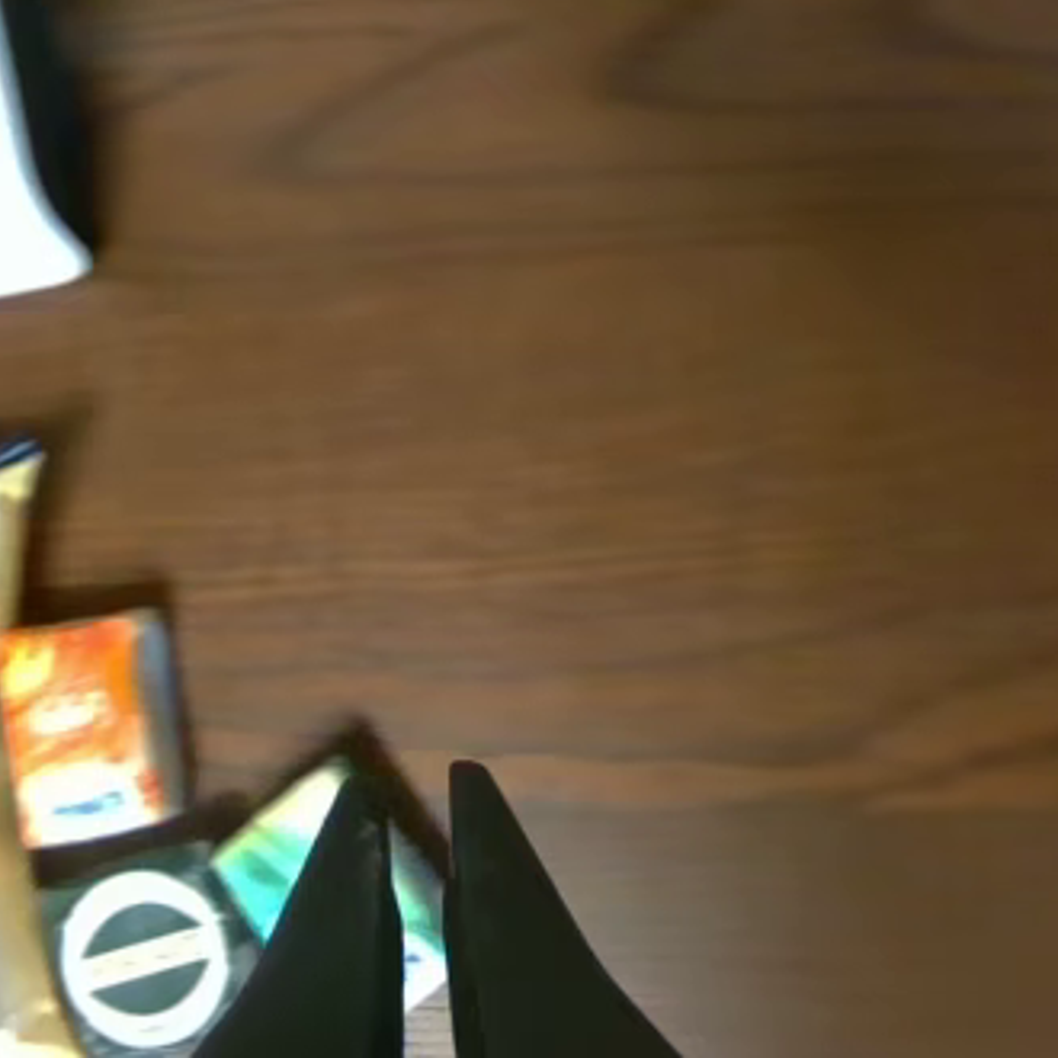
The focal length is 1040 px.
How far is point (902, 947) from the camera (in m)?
0.32
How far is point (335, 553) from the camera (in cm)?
37.4
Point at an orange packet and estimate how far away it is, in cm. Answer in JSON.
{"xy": [84, 674], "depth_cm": 35.3}
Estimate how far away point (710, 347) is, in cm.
35.9
